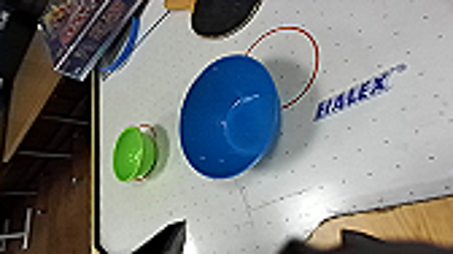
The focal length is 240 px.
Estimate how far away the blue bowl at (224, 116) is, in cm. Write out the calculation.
Real size ≈ 13.9 cm
Edges: (182, 116), (279, 116)
Size in pixels = 279 - 182 = 97 px
Depth = focal length · real size / size in pixels = 240 · 13.9 / 97 = 34.4 cm
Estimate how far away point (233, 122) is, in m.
0.37
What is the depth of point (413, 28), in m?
0.24
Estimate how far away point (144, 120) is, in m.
0.55
